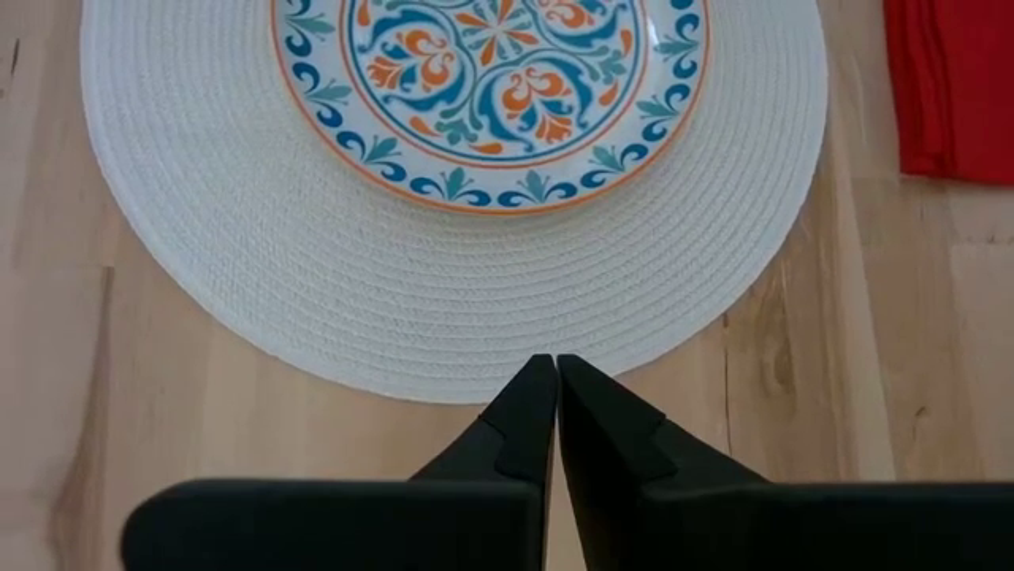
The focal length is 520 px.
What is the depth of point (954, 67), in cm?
26.4
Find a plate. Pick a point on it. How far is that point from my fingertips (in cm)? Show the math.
Where the fingertips would meet: pixel (558, 381), depth ≈ 11.0 cm
Plate: pixel (498, 105), depth ≈ 24.2 cm
Ahead = object depth - fingertip depth = 24.2 - 11.0 = 13.2 cm
Right of the fingertips ≈ -1.6 cm
Down from the fingertips ≈ -10.7 cm
Straight-line distance = √(ahead² + right² + down²) = √(13.2² + (-1.6)² + (-10.7)²) = 17.1 cm
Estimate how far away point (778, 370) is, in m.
0.237
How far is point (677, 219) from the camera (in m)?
0.243
